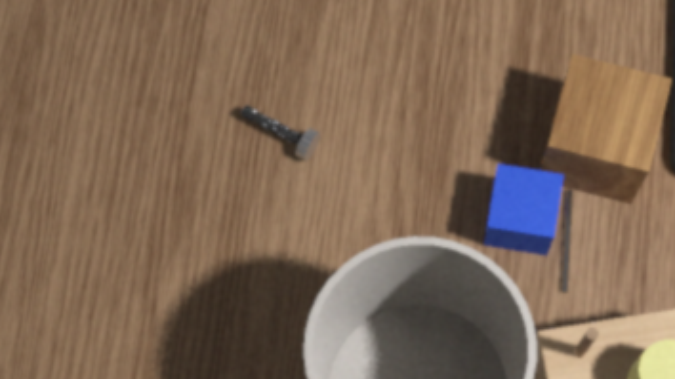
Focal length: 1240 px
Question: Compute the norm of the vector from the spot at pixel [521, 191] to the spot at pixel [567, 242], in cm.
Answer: 4

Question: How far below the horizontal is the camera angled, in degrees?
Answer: 71

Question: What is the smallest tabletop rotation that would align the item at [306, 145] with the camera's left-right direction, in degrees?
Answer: 30

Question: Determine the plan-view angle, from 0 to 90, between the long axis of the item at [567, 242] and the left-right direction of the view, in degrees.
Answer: 85

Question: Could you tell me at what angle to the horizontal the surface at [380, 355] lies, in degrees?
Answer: 0

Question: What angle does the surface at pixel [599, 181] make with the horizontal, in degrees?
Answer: 90

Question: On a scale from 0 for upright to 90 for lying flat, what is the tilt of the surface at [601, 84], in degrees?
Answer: 90

